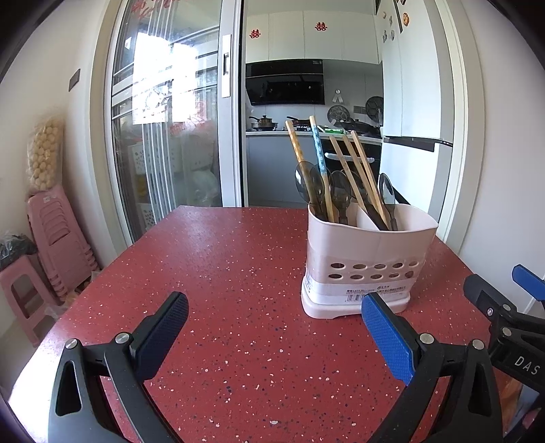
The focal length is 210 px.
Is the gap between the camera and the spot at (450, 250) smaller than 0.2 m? no
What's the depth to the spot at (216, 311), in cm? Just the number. 25.6
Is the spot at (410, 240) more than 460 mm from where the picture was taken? no
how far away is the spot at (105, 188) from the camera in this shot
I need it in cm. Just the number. 76.4
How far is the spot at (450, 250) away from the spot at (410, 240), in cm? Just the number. 32.6
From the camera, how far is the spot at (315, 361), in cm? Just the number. 19.1
